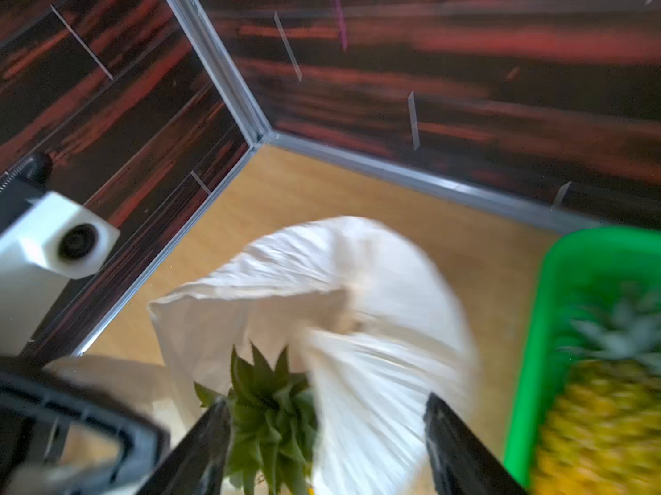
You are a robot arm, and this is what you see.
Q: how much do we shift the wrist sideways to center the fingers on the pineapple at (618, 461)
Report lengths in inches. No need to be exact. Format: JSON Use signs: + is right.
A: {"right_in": 9}
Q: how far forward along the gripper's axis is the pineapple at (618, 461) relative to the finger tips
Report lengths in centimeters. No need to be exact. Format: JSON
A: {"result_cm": 7}
